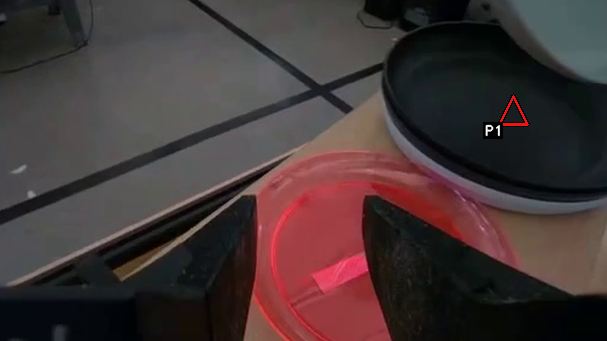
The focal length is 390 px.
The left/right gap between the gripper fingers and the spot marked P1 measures 174 mm to the right.
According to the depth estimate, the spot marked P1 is 308 mm from the camera.
